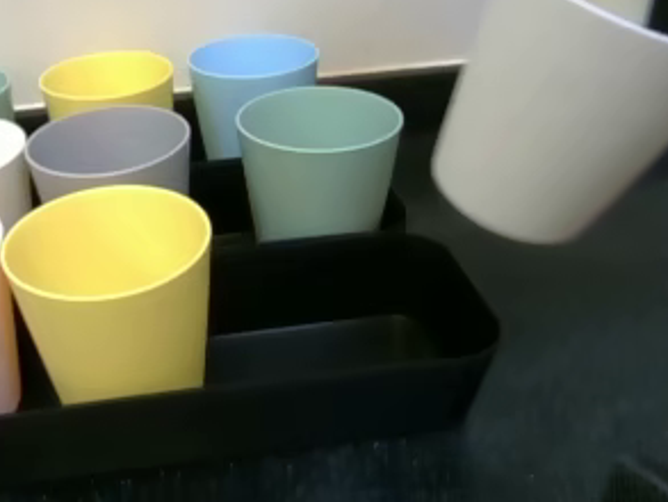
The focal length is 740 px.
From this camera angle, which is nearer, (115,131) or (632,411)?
(632,411)

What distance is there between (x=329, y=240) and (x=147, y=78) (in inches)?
6.90

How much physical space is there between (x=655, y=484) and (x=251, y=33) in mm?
425

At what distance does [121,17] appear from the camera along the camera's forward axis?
44.7 centimetres

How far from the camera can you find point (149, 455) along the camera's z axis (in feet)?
0.89

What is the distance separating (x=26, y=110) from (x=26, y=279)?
0.24 metres

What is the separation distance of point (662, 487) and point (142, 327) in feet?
0.60

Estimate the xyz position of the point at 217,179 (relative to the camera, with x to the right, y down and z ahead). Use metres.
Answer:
(-0.064, -0.039, 0.400)

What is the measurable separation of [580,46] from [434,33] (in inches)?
12.02

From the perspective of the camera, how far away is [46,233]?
0.892ft

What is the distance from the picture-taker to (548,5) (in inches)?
8.55

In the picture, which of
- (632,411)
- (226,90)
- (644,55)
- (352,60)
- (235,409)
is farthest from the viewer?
(352,60)

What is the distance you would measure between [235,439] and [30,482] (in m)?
0.08

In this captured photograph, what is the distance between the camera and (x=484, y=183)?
0.850 feet

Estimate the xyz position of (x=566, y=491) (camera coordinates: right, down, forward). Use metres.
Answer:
(0.083, 0.088, 0.286)

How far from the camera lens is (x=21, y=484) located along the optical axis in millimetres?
264

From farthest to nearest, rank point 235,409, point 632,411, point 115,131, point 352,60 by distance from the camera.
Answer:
point 352,60 > point 115,131 > point 632,411 > point 235,409

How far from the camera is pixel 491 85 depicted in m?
0.24

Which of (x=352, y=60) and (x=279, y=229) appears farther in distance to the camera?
(x=352, y=60)

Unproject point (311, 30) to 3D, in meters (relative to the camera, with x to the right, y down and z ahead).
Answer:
(-0.017, -0.142, 0.485)

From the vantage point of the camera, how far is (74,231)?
281mm

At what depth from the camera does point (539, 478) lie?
0.955 ft

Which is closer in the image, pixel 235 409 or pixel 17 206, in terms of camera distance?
pixel 235 409
